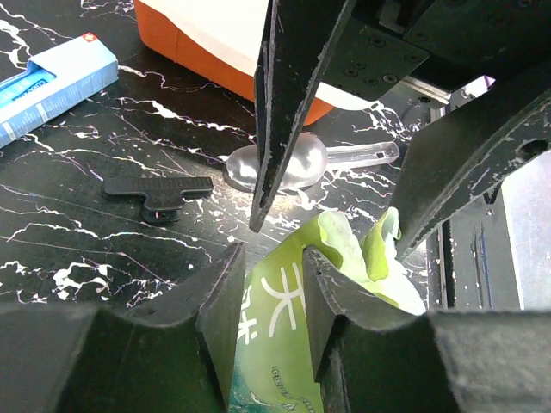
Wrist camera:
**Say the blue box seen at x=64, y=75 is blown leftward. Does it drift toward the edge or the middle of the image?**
the edge

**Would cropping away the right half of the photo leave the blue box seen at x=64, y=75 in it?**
yes

